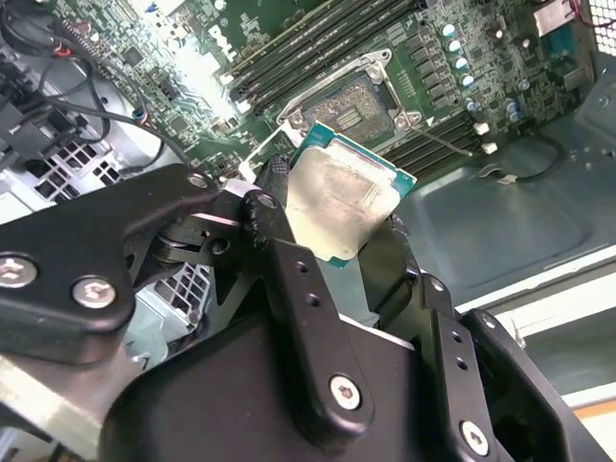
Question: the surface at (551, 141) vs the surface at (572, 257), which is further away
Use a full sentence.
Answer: Comparing how far the surface at (551, 141) and the surface at (572, 257) are from the camera, the farther is the surface at (551, 141).

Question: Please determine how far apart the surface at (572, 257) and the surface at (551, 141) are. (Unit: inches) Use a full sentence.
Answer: The Euclidean distance from the surface at (572, 257) to the surface at (551, 141) measures 4.8 inches.

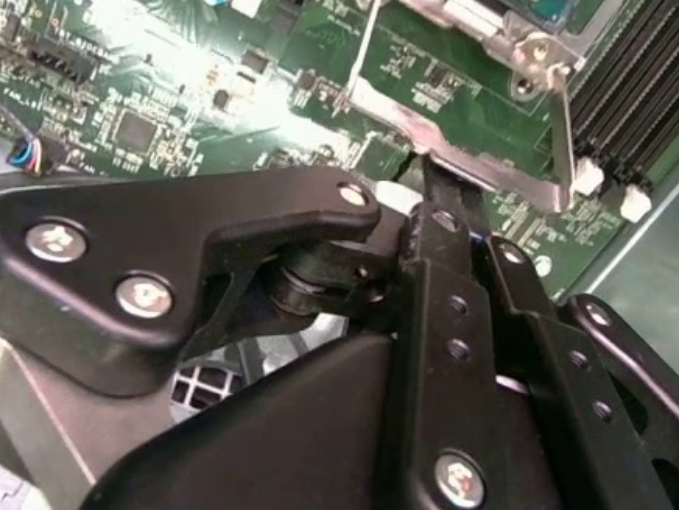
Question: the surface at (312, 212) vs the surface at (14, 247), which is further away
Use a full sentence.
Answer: Comparing how far the surface at (312, 212) and the surface at (14, 247) are from the camera, the farther is the surface at (312, 212).

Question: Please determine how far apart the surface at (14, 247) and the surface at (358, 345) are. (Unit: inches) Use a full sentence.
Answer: The Euclidean distance from the surface at (14, 247) to the surface at (358, 345) measures 1.7 inches.

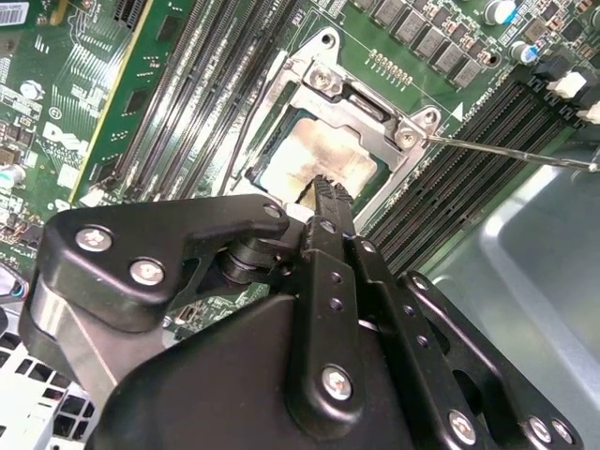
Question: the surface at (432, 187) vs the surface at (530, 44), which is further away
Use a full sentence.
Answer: Comparing how far the surface at (432, 187) and the surface at (530, 44) are from the camera, the farther is the surface at (432, 187).

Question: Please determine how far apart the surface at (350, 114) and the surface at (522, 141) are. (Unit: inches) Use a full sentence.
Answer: The Euclidean distance from the surface at (350, 114) to the surface at (522, 141) measures 3.2 inches.

